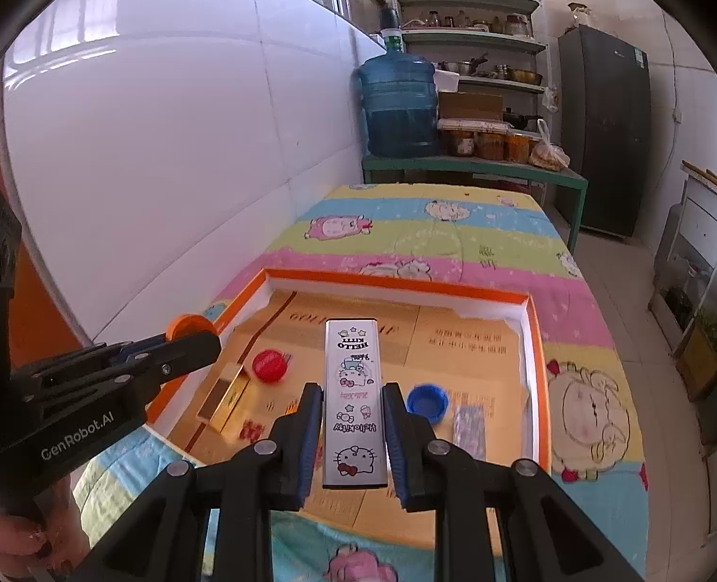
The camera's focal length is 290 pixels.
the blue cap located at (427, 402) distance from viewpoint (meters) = 0.199
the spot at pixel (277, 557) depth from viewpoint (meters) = 0.115
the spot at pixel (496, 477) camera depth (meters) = 0.063
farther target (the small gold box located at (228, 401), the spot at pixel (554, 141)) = spot at pixel (554, 141)
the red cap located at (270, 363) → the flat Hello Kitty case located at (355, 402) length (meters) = 0.146
